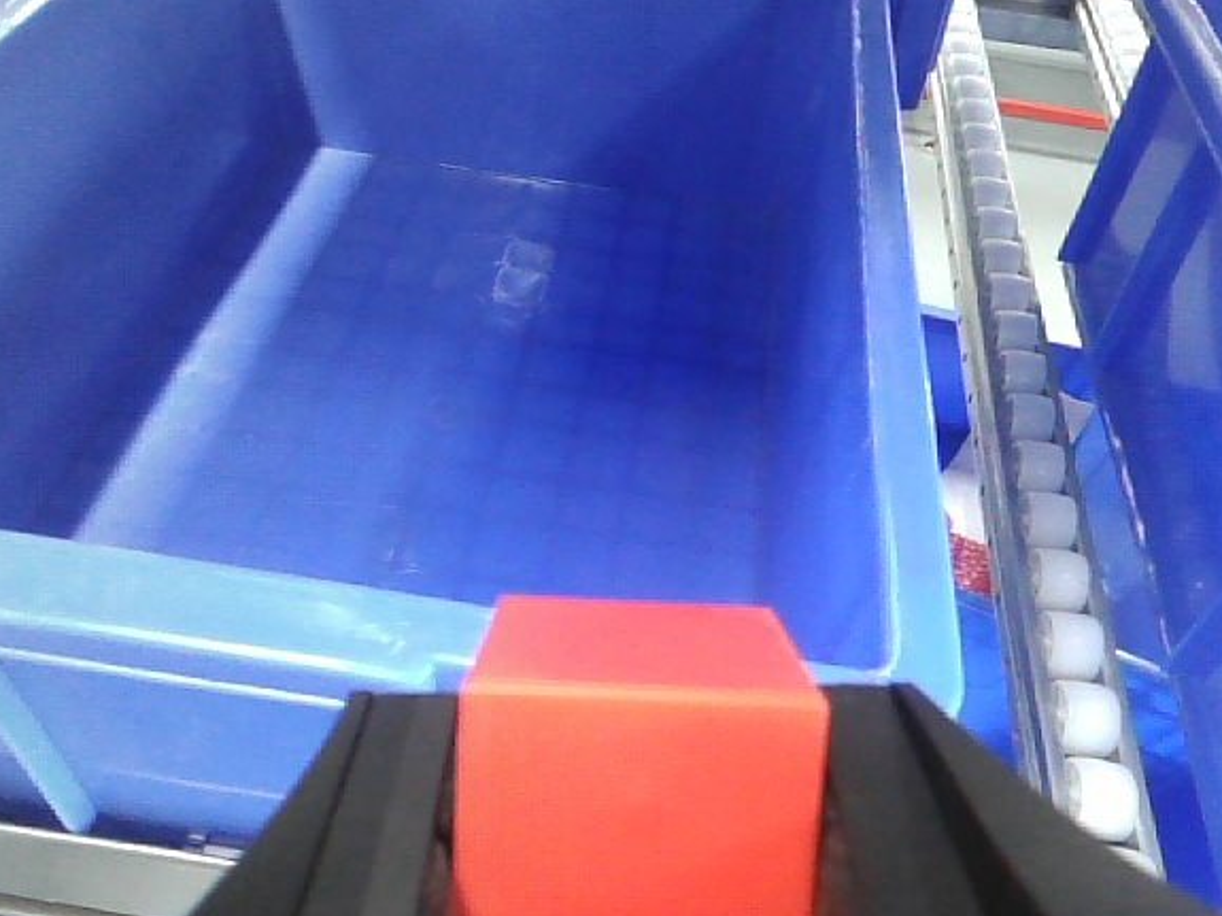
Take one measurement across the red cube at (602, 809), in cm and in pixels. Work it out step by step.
Real span ~ 3.2 cm
Edge pixels: (455, 805), (819, 817)
Span in the image = sqrt((819 - 455)**2 + (817 - 805)**2) = 364 px
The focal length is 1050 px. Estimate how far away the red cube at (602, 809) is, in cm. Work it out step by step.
Depth = focal length * real span / span in the image = 1050 * 3.2 / 364 = 9.2 cm
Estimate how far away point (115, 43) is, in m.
0.470
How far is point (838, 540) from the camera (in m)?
0.322
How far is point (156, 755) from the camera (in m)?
0.303
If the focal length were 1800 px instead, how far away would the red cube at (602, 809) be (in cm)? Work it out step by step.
Depth = focal length * real span / span in the image = 1800 * 3.2 / 364 = 15.8 cm
